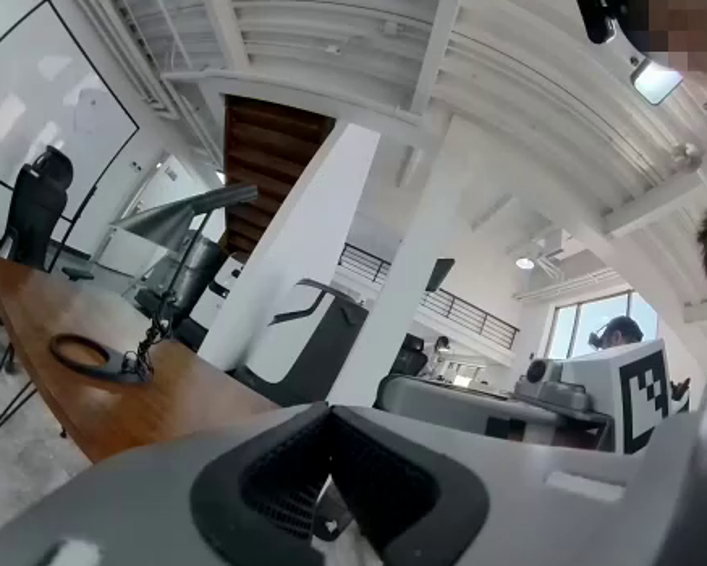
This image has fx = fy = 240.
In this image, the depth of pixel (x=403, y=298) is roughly 1.31 metres.
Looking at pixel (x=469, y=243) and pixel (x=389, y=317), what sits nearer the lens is pixel (x=389, y=317).
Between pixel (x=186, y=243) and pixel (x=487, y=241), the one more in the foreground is pixel (x=186, y=243).
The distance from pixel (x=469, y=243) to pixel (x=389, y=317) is 7.82 metres.
